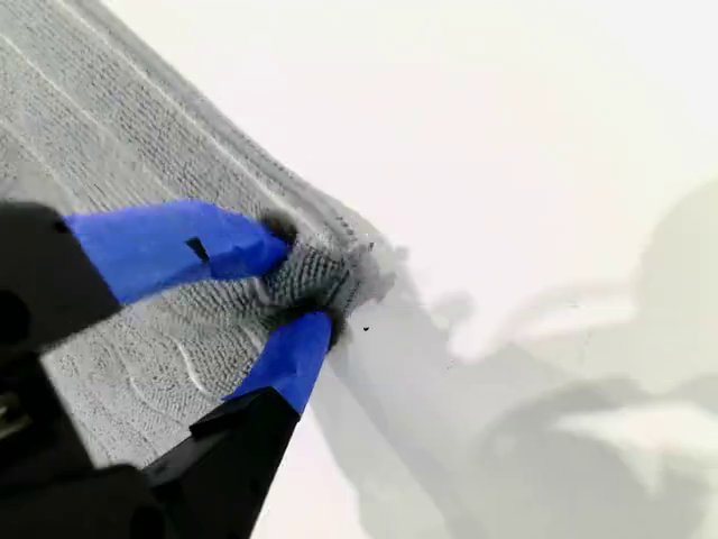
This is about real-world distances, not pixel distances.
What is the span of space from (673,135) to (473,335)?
0.062m

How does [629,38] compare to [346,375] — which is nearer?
[629,38]

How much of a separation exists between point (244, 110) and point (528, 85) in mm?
74

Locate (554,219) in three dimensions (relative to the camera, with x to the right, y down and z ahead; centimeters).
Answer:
(4.3, -1.1, 11.5)

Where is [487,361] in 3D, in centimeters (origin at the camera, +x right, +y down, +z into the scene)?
(3.2, 2.4, 13.0)

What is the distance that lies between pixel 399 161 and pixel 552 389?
68 millimetres

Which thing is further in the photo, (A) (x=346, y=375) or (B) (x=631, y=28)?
(A) (x=346, y=375)

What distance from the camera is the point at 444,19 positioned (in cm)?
11.0

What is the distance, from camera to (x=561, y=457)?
130 millimetres

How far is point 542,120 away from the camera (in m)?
0.109

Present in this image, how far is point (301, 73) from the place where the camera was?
5.03 inches

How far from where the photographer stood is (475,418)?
0.136 metres

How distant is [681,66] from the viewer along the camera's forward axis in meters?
0.099

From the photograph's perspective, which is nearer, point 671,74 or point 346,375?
point 671,74

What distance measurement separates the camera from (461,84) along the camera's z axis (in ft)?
0.368

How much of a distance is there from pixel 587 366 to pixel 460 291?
0.113ft

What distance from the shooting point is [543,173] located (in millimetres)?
112
